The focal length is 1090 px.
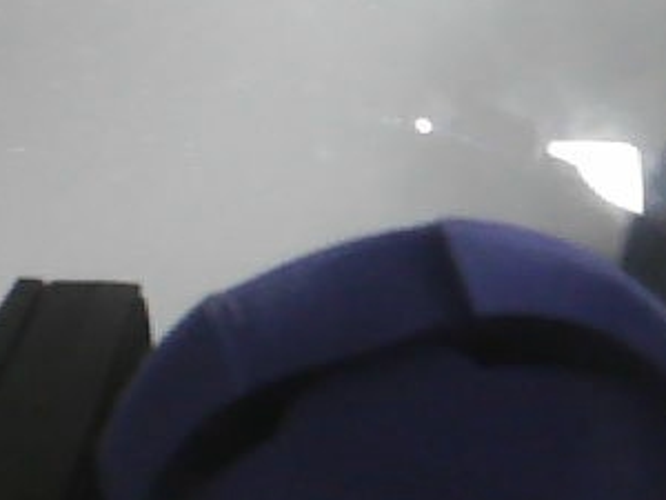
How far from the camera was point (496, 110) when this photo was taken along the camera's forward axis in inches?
11.18

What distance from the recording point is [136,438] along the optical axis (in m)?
0.086

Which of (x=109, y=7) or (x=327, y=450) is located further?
(x=109, y=7)

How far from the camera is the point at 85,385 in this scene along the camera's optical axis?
9.5cm

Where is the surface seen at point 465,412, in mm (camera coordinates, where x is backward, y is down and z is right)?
(-84, 12, 10)

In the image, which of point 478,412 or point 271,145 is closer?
point 478,412

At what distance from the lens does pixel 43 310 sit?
10.4 centimetres

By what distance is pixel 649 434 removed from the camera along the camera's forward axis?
0.278ft

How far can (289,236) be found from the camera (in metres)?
0.287

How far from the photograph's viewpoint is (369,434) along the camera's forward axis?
0.278 ft

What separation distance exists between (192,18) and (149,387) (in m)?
0.205

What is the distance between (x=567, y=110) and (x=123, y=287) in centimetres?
19.9

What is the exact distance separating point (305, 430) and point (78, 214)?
0.209 m

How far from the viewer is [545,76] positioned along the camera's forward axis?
283mm

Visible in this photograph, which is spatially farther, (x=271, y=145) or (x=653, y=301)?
(x=271, y=145)

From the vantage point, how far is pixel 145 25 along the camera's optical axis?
0.911ft

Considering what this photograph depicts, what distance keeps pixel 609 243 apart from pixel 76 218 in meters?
0.137

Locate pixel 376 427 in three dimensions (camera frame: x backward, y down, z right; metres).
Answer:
(-0.085, 0.013, 0.003)

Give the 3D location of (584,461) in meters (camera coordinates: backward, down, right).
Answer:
(-0.085, 0.016, 0.019)

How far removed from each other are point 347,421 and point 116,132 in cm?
20.9
